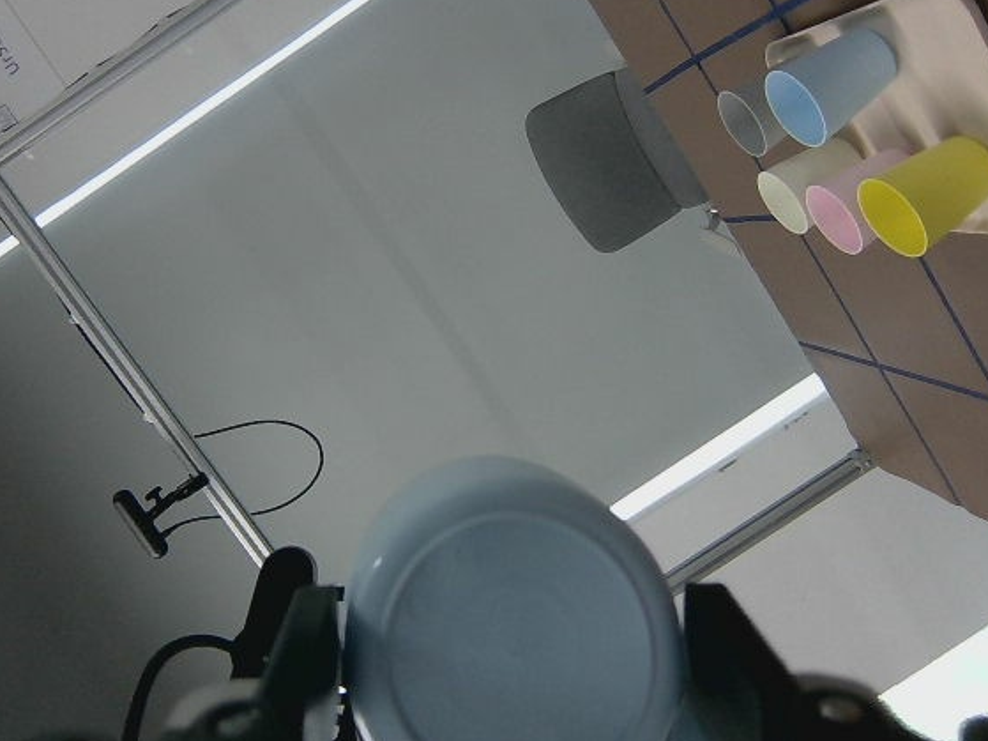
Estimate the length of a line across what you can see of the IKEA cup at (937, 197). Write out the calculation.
Physical size ≈ 6.3 cm
Opposite edges: (907, 161), (958, 222)
Size in pixels = √((958 - 907)² + (222 - 161)²) = 80 px
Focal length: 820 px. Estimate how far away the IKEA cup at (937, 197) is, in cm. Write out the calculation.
Depth = focal length · physical size / size in pixels = 820 · 6.3 / 80 = 64.6 cm
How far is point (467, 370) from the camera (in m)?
2.260
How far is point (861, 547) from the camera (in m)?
2.312
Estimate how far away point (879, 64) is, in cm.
67.9
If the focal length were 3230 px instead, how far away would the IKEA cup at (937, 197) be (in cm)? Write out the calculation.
Depth = focal length · physical size / size in pixels = 3230 · 6.3 / 80 = 254.4 cm
